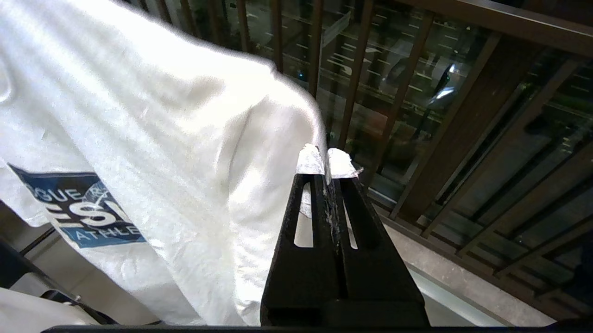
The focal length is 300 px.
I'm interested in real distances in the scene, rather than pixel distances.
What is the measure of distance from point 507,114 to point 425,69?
8.06 inches

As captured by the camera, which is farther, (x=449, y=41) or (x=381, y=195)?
(x=381, y=195)

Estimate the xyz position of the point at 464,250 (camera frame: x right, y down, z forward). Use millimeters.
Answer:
(554, 278, 977)

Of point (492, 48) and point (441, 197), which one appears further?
point (441, 197)

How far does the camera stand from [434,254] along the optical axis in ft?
3.382

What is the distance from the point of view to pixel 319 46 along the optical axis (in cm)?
83.1

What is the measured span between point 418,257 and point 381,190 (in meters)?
0.262

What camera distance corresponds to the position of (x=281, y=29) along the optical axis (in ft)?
2.825

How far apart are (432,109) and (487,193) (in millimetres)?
288

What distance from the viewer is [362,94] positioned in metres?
0.857

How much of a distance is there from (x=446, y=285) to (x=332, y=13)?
913 mm

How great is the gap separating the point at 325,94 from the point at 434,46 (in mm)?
358

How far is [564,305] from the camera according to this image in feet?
2.888

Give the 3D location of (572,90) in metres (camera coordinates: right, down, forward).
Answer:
(0.513, -0.140, 0.549)

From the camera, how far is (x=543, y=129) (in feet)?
2.063

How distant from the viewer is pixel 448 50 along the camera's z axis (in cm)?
64.8

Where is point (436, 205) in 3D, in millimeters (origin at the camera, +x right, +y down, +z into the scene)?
(449, 125, 957)

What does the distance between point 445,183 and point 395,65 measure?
38.1cm

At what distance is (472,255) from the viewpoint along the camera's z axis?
0.989 m

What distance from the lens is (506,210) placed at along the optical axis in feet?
2.674
